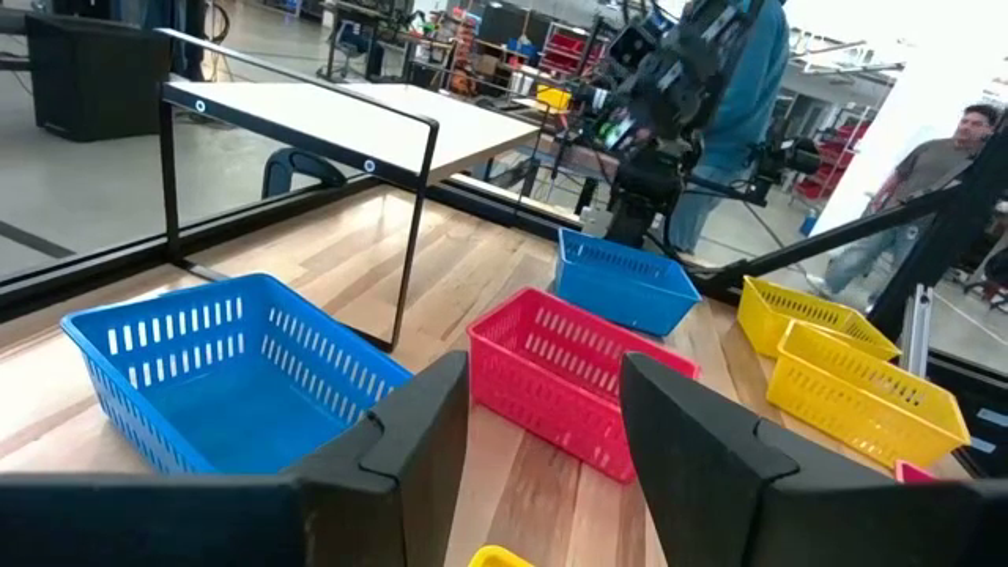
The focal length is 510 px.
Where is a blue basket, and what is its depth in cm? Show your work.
Position in the image: (627, 284)
Endpoints: (556, 265), (691, 306)
Size in pixels = sqrt((691 - 556)**2 + (306 - 265)**2) = 141 px
Actual size ~ 14.6 cm
Distance = focal length * actual size / size in pixels = 510 * 14.6 / 141 = 52.8 cm
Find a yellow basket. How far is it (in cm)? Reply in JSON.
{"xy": [879, 408], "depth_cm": 43.9}
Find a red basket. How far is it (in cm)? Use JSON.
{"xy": [547, 348], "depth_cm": 43.7}
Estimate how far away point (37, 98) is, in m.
2.650
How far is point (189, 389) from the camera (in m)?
0.303
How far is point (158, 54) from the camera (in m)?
2.890
